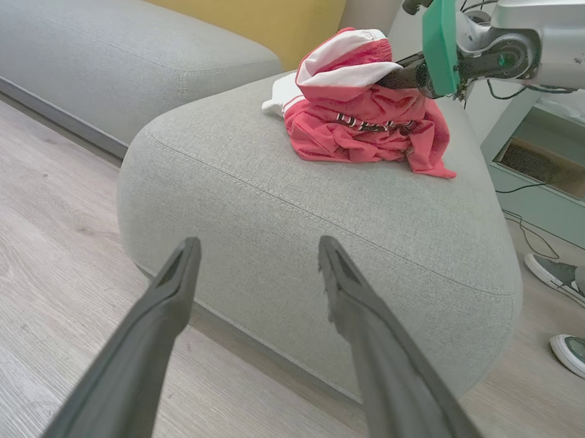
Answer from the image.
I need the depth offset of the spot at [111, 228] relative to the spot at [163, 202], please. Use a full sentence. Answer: The range offset of the spot at [111, 228] beyond the spot at [163, 202] is 26.9cm.
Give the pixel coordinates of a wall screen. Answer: This image doesn't seem to have a wall screen in it.
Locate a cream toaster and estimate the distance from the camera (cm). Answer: I don't see a cream toaster.
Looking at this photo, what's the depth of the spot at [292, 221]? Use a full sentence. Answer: The spot at [292, 221] lies at roughly 34.3cm from the camera.
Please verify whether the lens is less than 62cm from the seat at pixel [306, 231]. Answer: Yes.
